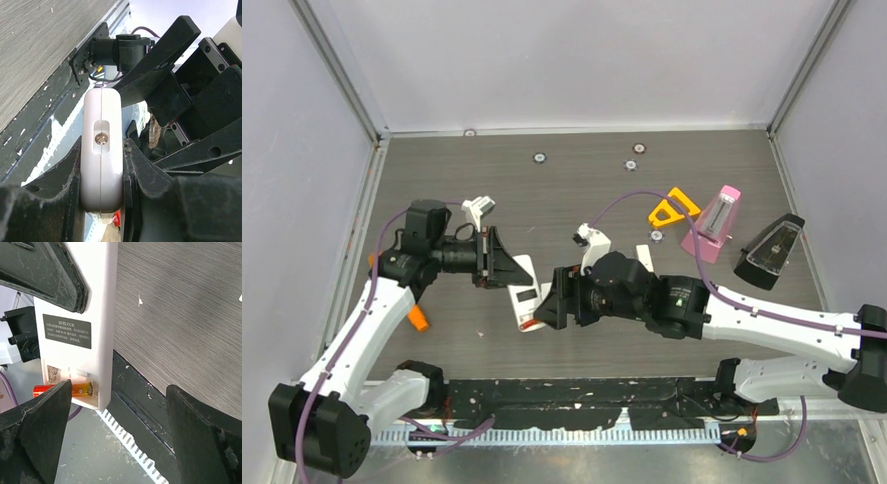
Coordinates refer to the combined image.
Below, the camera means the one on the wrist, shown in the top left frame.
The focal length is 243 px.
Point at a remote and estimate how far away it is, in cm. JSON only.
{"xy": [101, 118], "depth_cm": 9.9}
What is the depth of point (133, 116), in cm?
95.0
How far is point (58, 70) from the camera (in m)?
0.48
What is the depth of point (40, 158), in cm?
45.0
